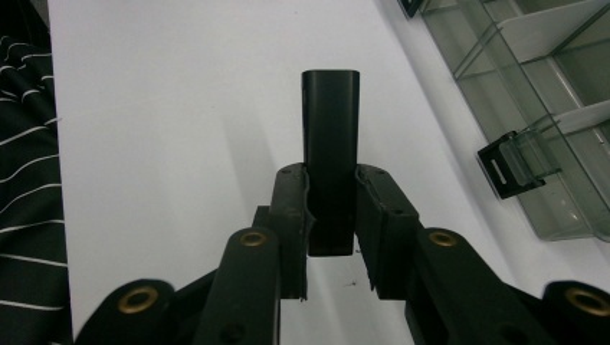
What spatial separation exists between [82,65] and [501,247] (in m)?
0.24

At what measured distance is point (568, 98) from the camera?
0.18 meters

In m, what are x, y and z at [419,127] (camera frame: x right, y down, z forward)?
(0.062, -0.024, 0.169)

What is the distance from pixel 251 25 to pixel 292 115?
0.214 ft

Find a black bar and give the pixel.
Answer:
(330, 154)

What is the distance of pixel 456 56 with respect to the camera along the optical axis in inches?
6.70

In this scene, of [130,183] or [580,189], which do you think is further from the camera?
[130,183]

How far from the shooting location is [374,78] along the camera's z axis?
0.583ft

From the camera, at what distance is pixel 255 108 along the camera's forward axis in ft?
0.55

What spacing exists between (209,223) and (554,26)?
195 mm

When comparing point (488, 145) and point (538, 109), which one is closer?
point (538, 109)

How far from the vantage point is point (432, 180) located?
0.16m

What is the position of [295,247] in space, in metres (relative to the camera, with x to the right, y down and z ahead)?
(-0.002, 0.018, 0.073)

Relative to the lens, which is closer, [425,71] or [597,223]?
[597,223]

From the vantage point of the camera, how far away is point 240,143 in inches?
6.40

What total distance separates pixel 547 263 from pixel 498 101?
0.08 metres

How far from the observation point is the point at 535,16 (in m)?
0.14

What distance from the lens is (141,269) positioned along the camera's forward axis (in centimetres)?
14.2
